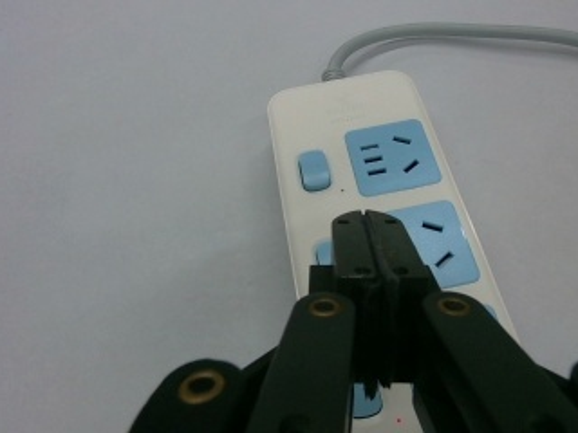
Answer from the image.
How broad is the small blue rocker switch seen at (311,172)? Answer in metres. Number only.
0.012

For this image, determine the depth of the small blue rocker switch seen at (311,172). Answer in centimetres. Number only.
16.0

